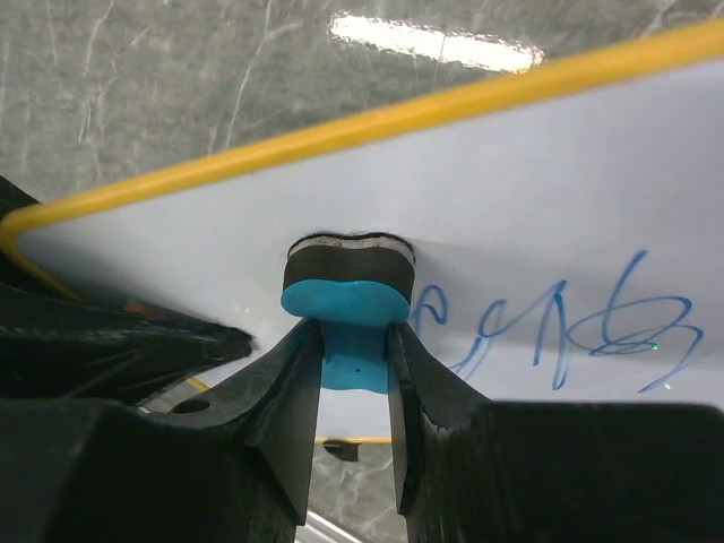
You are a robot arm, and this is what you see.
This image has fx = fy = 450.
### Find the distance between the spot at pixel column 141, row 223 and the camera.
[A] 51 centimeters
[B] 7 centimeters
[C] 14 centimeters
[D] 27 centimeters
[C] 14 centimeters

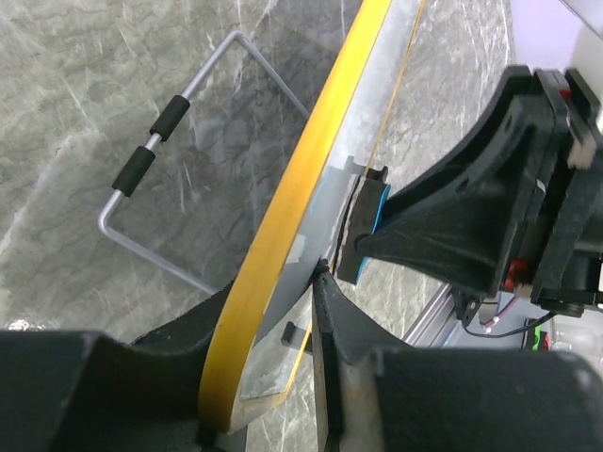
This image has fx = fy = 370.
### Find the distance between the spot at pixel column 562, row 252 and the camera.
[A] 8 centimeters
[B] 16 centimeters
[B] 16 centimeters

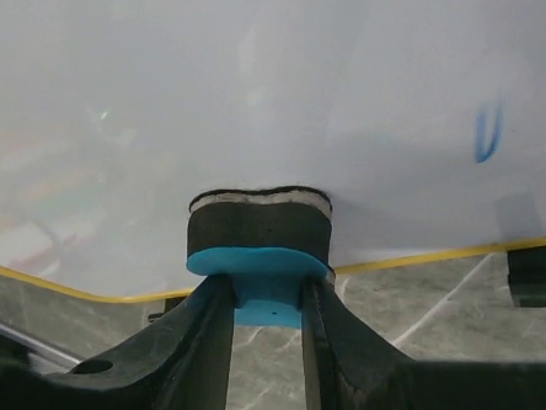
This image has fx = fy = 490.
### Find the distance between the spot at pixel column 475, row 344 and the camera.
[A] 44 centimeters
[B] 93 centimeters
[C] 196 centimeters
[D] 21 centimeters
[D] 21 centimeters

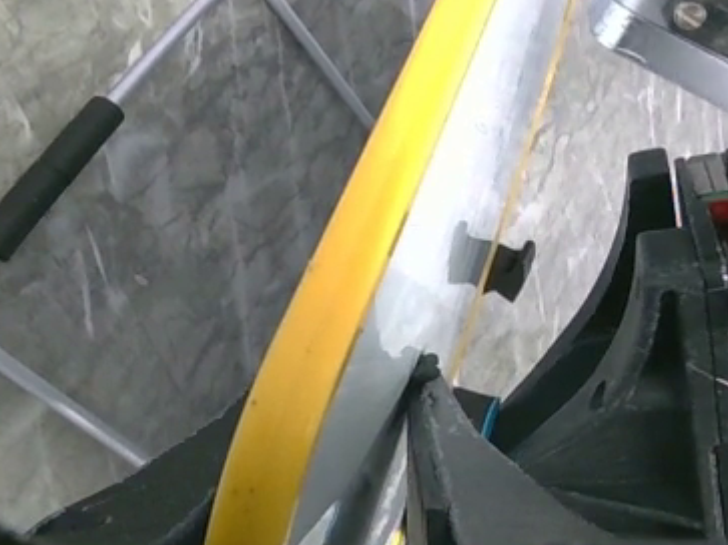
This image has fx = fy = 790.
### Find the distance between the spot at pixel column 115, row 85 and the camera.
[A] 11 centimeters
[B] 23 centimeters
[B] 23 centimeters

